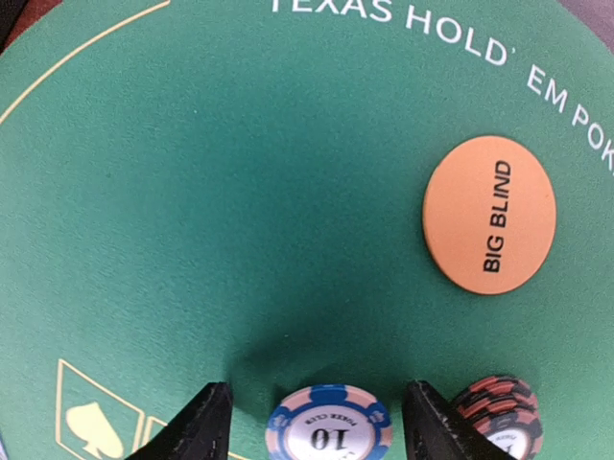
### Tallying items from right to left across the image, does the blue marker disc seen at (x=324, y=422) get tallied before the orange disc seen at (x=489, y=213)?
No

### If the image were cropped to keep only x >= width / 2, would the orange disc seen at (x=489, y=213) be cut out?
No

